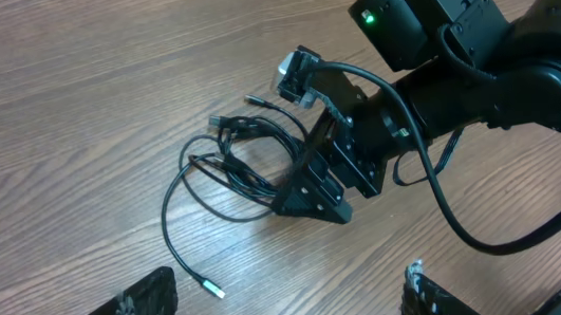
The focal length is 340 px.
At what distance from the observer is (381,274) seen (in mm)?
460

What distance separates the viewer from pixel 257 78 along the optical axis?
0.523 meters

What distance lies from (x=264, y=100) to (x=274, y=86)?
0.724ft

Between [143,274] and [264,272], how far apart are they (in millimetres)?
144

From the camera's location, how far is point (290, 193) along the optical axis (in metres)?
0.305

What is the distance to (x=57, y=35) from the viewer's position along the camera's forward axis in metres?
0.484

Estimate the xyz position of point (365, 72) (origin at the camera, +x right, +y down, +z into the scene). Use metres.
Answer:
(0.068, -0.068, 0.274)

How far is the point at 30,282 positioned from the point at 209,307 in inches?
7.70

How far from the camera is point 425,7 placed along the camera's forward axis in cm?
21.7

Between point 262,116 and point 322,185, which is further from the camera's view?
point 262,116

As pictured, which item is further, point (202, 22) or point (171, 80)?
point (202, 22)

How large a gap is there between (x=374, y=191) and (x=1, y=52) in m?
0.502

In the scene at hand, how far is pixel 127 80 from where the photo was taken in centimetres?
48.2

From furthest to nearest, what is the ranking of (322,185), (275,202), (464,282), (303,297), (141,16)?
(141,16)
(464,282)
(303,297)
(275,202)
(322,185)

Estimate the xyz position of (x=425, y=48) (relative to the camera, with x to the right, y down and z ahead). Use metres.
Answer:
(0.099, -0.075, 0.232)

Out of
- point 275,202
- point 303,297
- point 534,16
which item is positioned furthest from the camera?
point 303,297

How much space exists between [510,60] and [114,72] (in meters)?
0.466

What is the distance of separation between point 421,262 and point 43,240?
47.7 centimetres

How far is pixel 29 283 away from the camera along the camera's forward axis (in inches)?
14.97

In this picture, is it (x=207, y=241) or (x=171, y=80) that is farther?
(x=171, y=80)

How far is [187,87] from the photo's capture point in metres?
0.496

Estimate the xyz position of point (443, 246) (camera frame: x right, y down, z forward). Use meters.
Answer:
(0.241, 0.132, 0.492)

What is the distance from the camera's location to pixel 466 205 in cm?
52.3
